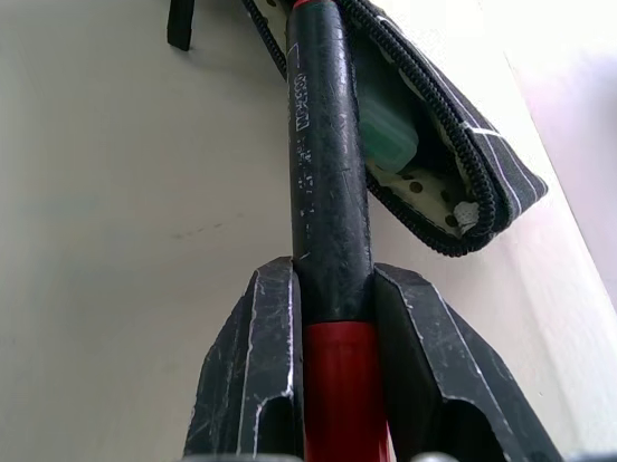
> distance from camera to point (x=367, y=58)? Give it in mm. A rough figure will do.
128
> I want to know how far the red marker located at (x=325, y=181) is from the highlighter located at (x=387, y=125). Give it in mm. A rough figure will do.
37
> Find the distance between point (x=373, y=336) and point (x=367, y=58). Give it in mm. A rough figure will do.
83
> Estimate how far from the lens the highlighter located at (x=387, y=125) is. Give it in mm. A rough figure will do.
123
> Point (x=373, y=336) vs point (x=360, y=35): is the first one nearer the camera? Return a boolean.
true
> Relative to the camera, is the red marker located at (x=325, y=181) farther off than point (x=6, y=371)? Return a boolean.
false
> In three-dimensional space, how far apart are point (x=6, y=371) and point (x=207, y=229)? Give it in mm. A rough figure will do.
73
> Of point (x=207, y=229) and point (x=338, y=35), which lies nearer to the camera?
point (x=338, y=35)
